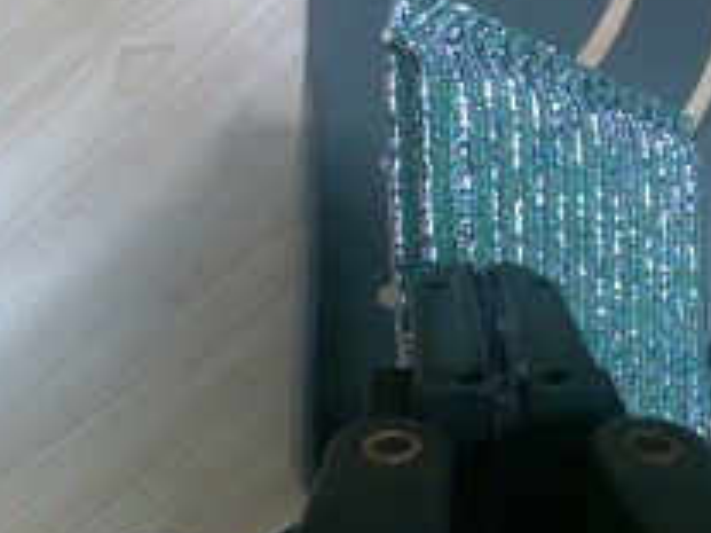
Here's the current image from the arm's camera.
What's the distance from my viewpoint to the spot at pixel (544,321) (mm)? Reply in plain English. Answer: The spot at pixel (544,321) sits 93 mm from the camera.
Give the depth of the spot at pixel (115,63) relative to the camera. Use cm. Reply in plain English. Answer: The estimated depth of the spot at pixel (115,63) from the camera is 22.4 cm.
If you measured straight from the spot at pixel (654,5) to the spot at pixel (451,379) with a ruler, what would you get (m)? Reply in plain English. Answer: The spot at pixel (451,379) lies at a distance from the spot at pixel (654,5) of about 0.218 m.
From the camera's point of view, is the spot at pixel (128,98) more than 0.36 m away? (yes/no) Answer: no
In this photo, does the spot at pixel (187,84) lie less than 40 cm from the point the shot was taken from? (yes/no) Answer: yes
